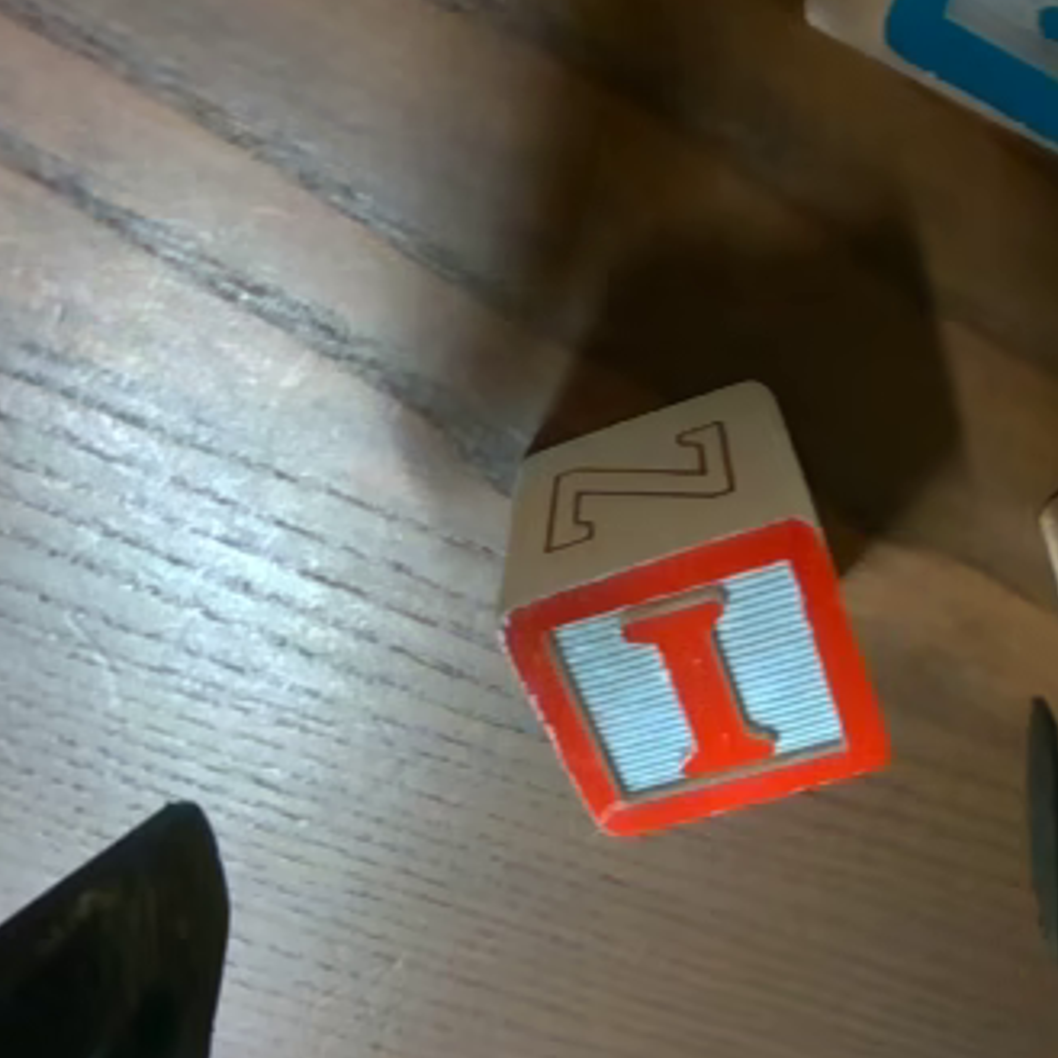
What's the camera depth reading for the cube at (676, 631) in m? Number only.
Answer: 0.093
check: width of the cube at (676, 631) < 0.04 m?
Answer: yes
